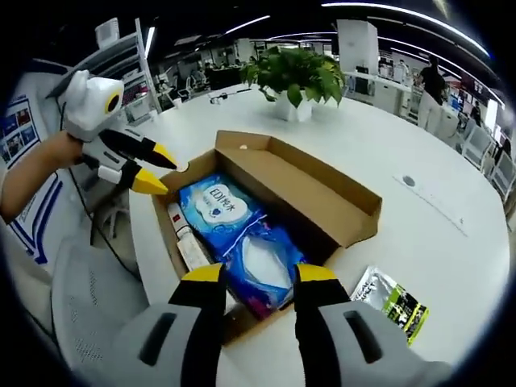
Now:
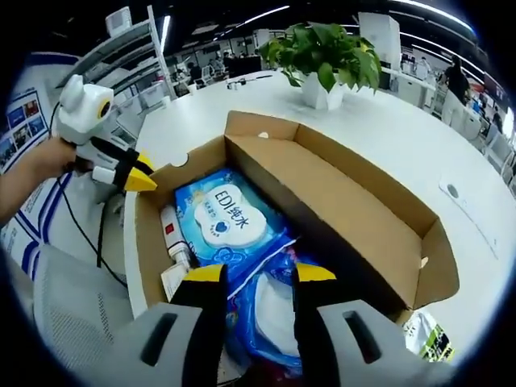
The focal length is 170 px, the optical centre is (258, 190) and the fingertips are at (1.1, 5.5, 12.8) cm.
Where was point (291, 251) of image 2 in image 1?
[265, 223]
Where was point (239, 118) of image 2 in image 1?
[225, 136]
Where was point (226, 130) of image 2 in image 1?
[216, 144]
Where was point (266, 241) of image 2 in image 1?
[248, 218]
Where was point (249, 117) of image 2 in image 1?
[233, 134]
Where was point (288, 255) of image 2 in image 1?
[263, 225]
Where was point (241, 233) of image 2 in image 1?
[230, 214]
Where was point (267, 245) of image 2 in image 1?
[248, 220]
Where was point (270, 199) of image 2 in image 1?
[249, 191]
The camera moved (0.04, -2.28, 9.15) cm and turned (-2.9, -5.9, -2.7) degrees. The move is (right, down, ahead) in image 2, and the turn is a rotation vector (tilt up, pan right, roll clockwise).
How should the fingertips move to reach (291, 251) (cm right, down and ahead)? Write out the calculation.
In image 1: (265, 223)
Lens distortion: too large to triangulate
Depth ≈ 14.7 cm
Right of the camera ≈ 3.0 cm
Down from the camera ≈ 5.6 cm
From the fingertips = (right, down, depth) - fingertips = (3.0, 5.6, 14.7) - (1.1, 5.5, 12.8) = (1.9, 0.1, 1.9) cm
Between the fingers? no
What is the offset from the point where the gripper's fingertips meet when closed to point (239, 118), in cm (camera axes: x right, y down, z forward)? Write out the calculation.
In image 1: (225, 136)
Lens distortion: small
Corrected for the turn = (225, 136) rotated by (2.9, 5.9, 2.7) degrees = (245, 126)
Disparity in y = 126 - 118 = 8 px, too small to triangulate
Depth ≈ 24.2 cm
Right of the camera ≈ -2.9 cm
Down from the camera ≈ -10.9 cm
From the fingertips = (right, down, depth) - fingertips = (-2.9, -10.9, 24.2) - (1.1, 5.5, 12.8) = (-4.0, -16.4, 11.4) cm
Between the fingers? no
